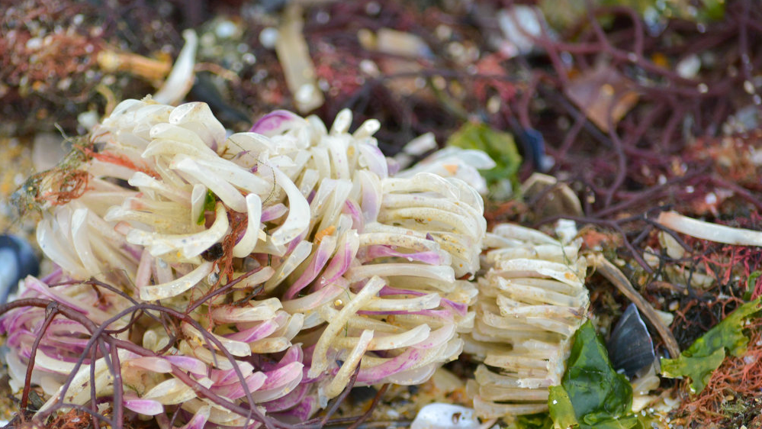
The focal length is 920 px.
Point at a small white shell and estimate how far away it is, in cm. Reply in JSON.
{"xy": [447, 422], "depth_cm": 15.2}
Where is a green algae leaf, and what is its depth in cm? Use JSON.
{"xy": [593, 404], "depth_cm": 14.5}
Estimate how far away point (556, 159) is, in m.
0.191
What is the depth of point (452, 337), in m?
0.146
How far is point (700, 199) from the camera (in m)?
0.168
